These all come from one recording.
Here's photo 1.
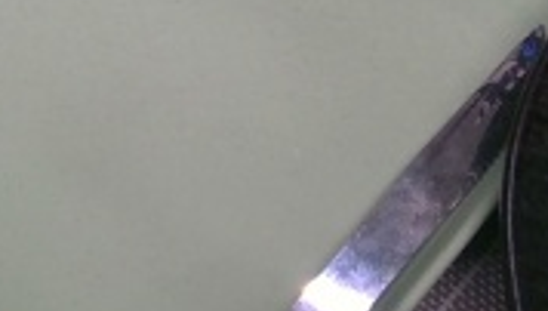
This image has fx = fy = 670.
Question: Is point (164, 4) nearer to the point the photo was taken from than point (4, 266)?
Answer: nope

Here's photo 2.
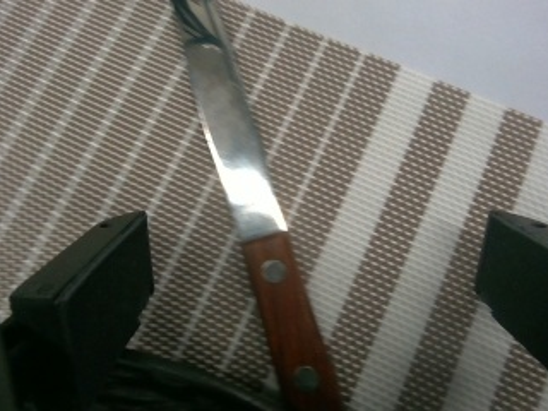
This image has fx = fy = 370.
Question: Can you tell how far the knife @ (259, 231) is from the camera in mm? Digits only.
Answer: 106

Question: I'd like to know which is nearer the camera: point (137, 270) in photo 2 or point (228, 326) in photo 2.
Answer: point (137, 270) in photo 2

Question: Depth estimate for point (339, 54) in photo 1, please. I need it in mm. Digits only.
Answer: 191

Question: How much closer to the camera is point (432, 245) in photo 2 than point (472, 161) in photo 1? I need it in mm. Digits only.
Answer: 72

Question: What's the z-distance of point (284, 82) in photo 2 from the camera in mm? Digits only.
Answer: 115

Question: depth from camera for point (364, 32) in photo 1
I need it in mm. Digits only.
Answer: 193

